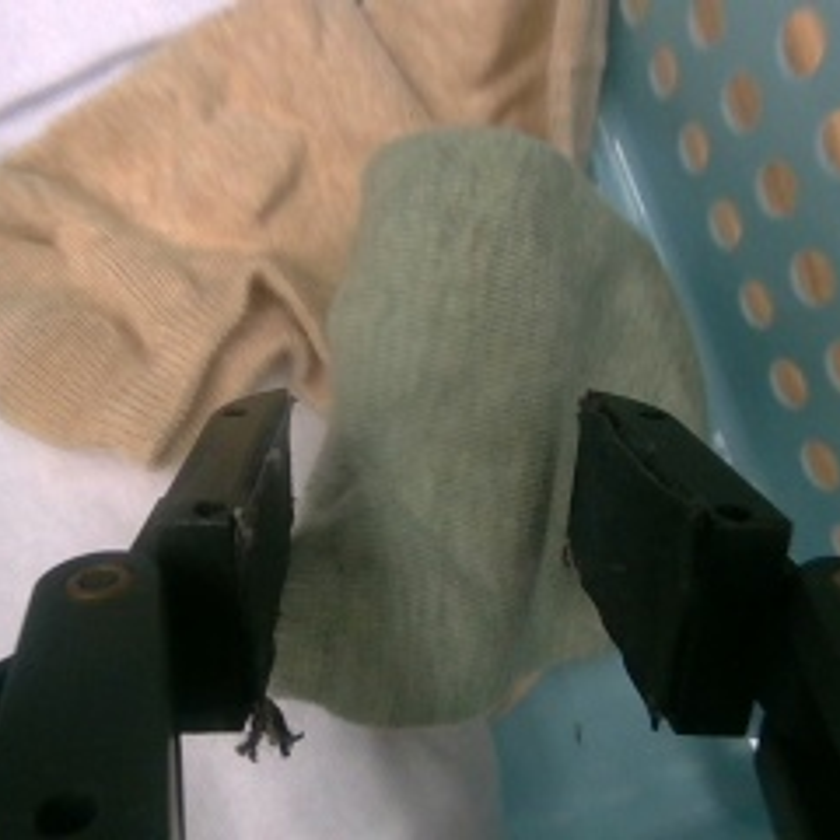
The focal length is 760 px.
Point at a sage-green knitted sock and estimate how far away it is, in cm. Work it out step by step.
Position in the image: (505, 309)
Edge pixels: (460, 716), (551, 149)
Span in the image = sqrt((551 - 460)^2 + (716 - 149)^2) = 574 px
Physical span ≈ 7.7 cm
Distance = focal length * physical span / span in the image = 760 * 7.7 / 574 = 10.2 cm
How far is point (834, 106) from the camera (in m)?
0.102
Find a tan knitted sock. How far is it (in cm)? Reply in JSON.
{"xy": [134, 264], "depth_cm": 13.6}
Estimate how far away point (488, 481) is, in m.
0.104
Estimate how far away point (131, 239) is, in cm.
14.0
